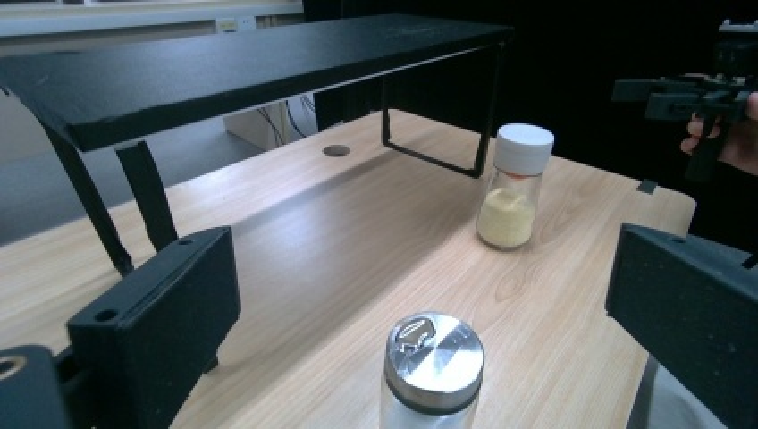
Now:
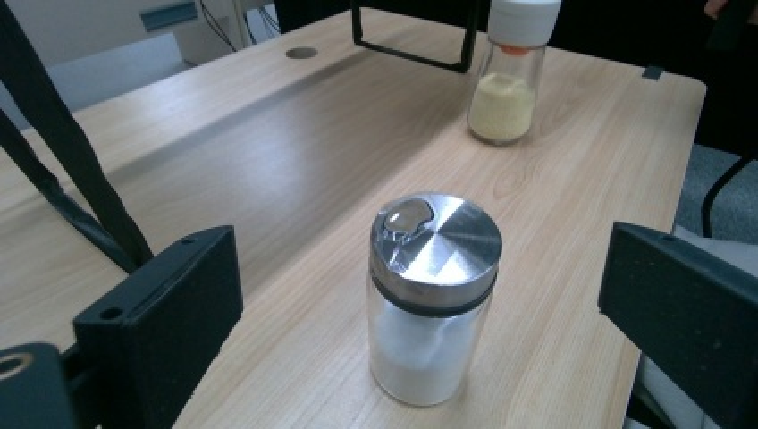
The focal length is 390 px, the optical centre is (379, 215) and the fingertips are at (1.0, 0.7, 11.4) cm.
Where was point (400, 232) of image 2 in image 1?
[408, 345]
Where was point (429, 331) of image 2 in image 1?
[427, 425]
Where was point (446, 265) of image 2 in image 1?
[441, 375]
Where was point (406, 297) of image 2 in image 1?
[410, 397]
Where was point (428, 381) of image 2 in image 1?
out of view
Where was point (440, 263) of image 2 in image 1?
[437, 373]
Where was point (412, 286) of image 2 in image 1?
[414, 390]
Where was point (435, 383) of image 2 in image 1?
out of view
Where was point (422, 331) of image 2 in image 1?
[422, 425]
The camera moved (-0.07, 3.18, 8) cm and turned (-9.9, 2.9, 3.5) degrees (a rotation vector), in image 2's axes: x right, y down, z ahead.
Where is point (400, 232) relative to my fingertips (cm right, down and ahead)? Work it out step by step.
Match in image 1: (408, 345)
Lens distortion: small
With the camera's turn undone = (408, 345) rotated by (9.9, -2.9, -3.5) degrees = (393, 272)
Shift in y = 272 − 232 = 40 px
Pixels from centre = 272 − 215 = 57 px
Depth = (focal length × move down − pixels from centre × move ahead) / shift = (390 × 3.18 − 57 × 8) / 40 = (1240.2 − 456) / 40 = 784.2 / 40 = 19.6 cm
Right of the camera = (x − centre x) × depth / focal length = (400 − 379) × 19.6 / 390 = 1.1 cm
Down from the camera = (y − centre y) × depth / focal length = (232 − 215) × 19.6 / 390 = 0.9 cm
From the fingertips = (right, down, depth) − fingertips = (1.1, 0.9, 19.6) − (1.0, 0.7, 11.4) = (0.1, 0.2, 8.2) cm
Would the fingertips close on that exact spot? no
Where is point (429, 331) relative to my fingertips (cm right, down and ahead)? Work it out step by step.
Match in image 1: (427, 425)
Lens distortion: small
With the camera's turn undone = (427, 425) rotated by (9.9, -2.9, -3.5) degrees = (414, 342)
Shift in x = 414 − 429 = -15 px
Pixels from centre = 414 − 379 = 35 px
Depth = (focal length × move right − pixels from centre × move ahead) / shift = (390 × (-0.07) − 35 × 8) / (-15) = (-27.3 − 280) / (-15) = -307.3 / (-15) = 20.5 cm
Right of the camera = (x − centre x) × depth / focal length = (429 − 379) × 20.5 / 390 = 2.6 cm
Down from the camera = (y − centre y) × depth / focal length = (331 − 215) × 20.5 / 390 = 6.1 cm
From the fingertips = (right, down, depth) − fingertips = (2.6, 6.1, 20.5) − (1.0, 0.7, 11.4) = (1.6, 5.4, 9.1) cm
Would the fingertips close on that exact spot? no
